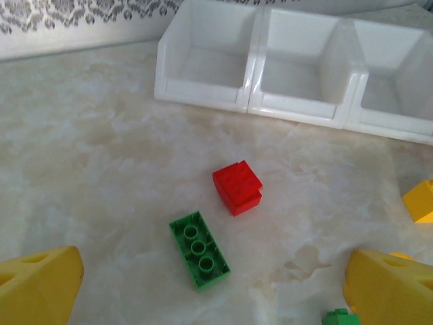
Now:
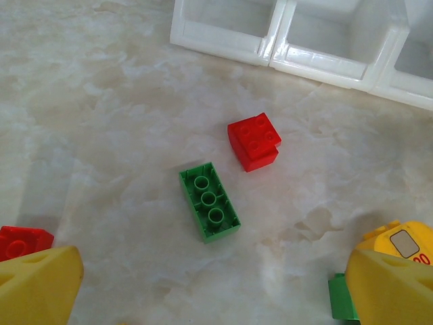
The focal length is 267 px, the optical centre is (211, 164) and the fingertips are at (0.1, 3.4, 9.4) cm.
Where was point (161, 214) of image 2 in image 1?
[153, 266]
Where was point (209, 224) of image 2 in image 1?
[200, 272]
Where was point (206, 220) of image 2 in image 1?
[198, 269]
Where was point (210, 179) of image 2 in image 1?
[198, 227]
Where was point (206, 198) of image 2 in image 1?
[196, 246]
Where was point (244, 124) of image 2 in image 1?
[227, 172]
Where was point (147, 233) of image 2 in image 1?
[141, 286]
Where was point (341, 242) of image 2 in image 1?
[330, 279]
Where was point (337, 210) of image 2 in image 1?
[324, 246]
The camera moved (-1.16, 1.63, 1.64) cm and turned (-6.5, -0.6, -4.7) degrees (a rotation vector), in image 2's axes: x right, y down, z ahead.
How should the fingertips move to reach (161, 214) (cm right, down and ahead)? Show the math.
In image 1: (153, 266)
Lens distortion: small
With the camera's turn undone = (153, 266) rotated by (6.5, 0.6, 4.7) degrees = (151, 228)
Parallax in y = 228 - 214 = 14 px
Pixels from centre = 228 - 164 = 64 px
Depth = (focal length * move down - pixels from centre * move ahead) / parallax = (267 * 1.63 - 64 * 1.64) / 14 = (435.21 - 104.96) / 14 = 330.25 / 14 = 23.6 cm
Right of the camera = (x - centre x) * depth / focal length = (161 - 211) * 23.6 / 267 = -4.4 cm
Down from the camera = (y - centre y) * depth / focal length = (214 - 164) * 23.6 / 267 = 4.4 cm
Offset = (right, down, depth) - fingertips = (-4.4, 4.4, 23.6) - (0.1, 3.4, 9.4) = (-4.5, 1.0, 14.2) cm
Between the fingers? no
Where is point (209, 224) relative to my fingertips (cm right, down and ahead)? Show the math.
In image 1: (200, 272)
Lens distortion: small
With the camera's turn undone = (200, 272) rotated by (6.5, 0.6, 4.7) degrees = (196, 237)
Parallax in x = 196 - 209 = -13 px
Pixels from centre = 196 - 211 = -15 px
Depth = (focal length * move right - pixels from centre * move ahead) / parallax = (267 * (-1.16) - (-15) * 1.64) / (-13) = (-309.72 - (-24.6)) / (-13) = -285.12 / (-13) = 21.9 cm
Right of the camera = (x - centre x) * depth / focal length = (209 - 211) * 21.9 / 267 = -0.2 cm
Down from the camera = (y - centre y) * depth / focal length = (224 - 164) * 21.9 / 267 = 4.9 cm
Offset = (right, down, depth) - fingertips = (-0.2, 4.9, 21.9) - (0.1, 3.4, 9.4) = (-0.3, 1.5, 12.5) cm
Between the fingers? no
